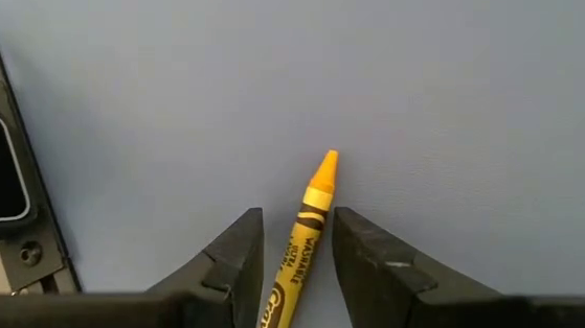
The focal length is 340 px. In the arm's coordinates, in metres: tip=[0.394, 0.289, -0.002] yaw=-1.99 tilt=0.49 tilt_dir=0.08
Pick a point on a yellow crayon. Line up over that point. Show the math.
Yellow crayon: at (306, 234)
Going straight down, the gripper lands at: (303, 222)
Error right in the picture ≈ 0.003 m
Error up in the picture ≈ -0.003 m
Picture right, in the arm's axes = (cos(yaw), sin(yaw)) = (cos(-1.99), sin(-1.99)) = (-0.407, -0.913)
Picture up, in the arm's axes = (-sin(yaw), cos(yaw)) = (0.913, -0.407)
Move = error right × picture right + error up × picture up = 0.003 × (-0.407, -0.913) + (-0.003) × (0.913, -0.407) = (-0.004, -0.002) m
Goal = tip + move = (0.394, 0.289) + (-0.004, -0.002) = (0.390, 0.287) m
Distance to move = √((-0.004)² + (-0.002)²) = 0.004 m
Lined up before moving (within 0.02 m)? 0.004 < 0.02, so yes
